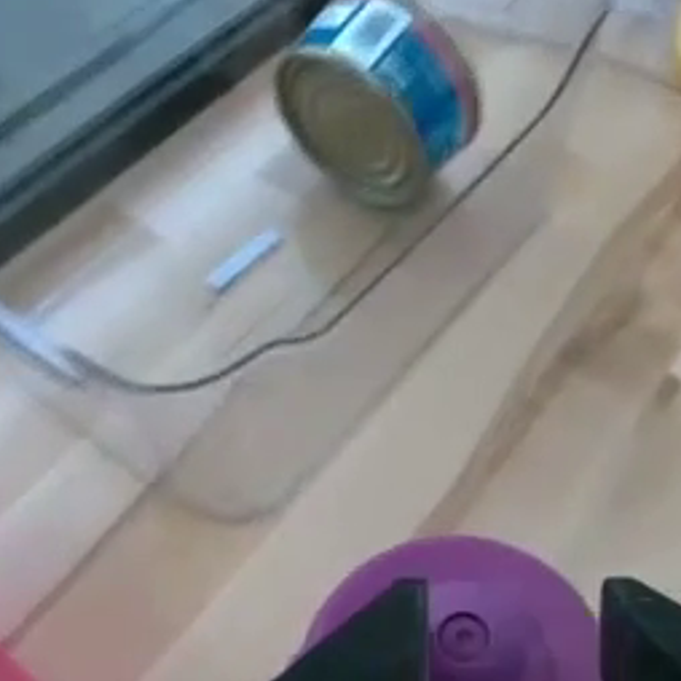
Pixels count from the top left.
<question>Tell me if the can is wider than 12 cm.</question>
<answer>no</answer>
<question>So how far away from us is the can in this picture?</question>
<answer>34.1 cm</answer>
